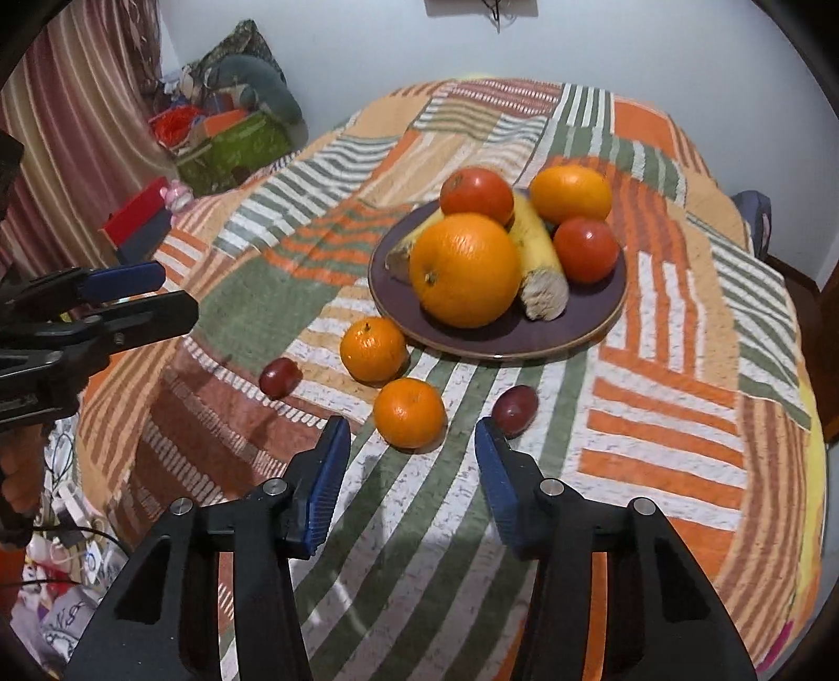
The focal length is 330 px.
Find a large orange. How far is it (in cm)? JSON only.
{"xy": [464, 270], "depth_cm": 16.3}
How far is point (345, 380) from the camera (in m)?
0.189
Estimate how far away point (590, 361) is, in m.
0.167
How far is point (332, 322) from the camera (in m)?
0.225
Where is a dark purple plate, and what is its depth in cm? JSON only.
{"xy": [511, 337], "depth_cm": 18.5}
